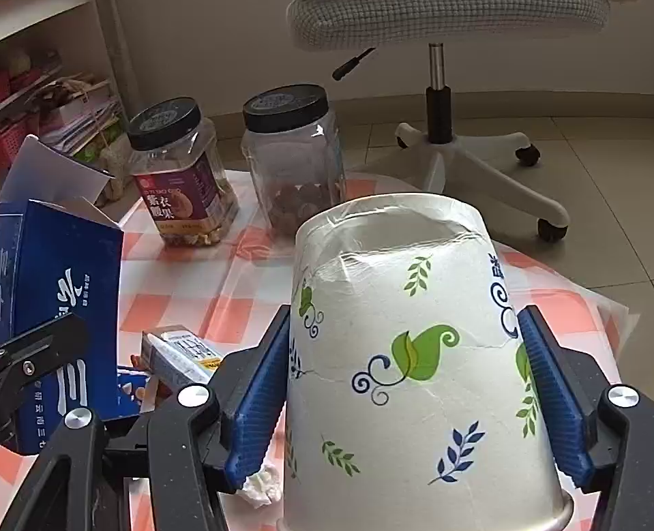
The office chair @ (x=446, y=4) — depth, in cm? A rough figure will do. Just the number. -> 41
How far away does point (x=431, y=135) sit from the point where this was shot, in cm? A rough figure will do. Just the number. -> 82
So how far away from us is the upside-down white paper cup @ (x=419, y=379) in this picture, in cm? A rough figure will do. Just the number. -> 8
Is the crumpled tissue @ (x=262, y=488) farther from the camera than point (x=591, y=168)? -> nope
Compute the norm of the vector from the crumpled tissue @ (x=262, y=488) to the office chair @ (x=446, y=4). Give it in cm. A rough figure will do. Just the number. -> 52
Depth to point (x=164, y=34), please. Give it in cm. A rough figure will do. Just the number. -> 120
